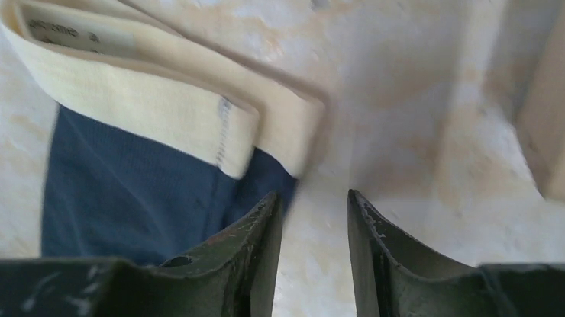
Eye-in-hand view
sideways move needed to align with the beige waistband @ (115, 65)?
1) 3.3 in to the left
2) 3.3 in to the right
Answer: 1)
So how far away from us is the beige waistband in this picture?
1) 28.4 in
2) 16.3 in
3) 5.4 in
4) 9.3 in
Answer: 3)
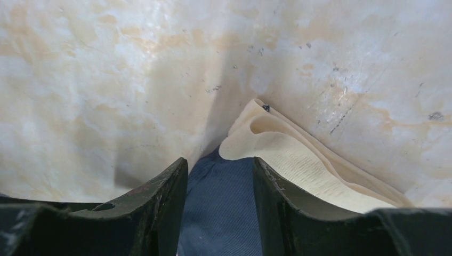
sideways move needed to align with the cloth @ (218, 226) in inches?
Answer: 0.1 in to the left
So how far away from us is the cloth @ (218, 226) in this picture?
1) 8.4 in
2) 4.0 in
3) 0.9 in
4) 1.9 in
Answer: 1)
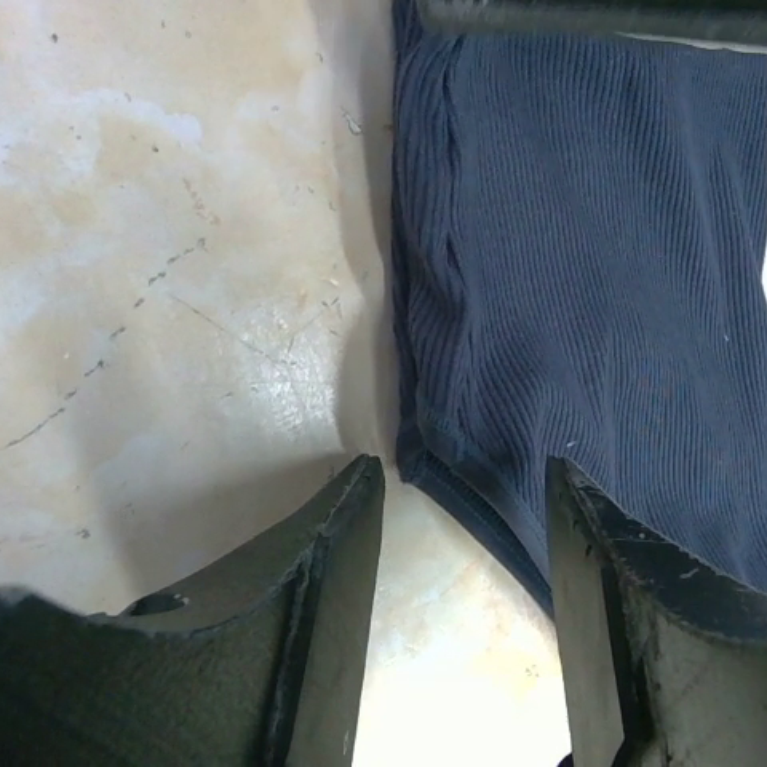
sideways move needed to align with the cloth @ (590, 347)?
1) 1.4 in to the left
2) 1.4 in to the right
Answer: 2)
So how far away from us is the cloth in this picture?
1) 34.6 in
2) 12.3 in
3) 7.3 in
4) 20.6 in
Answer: 3)
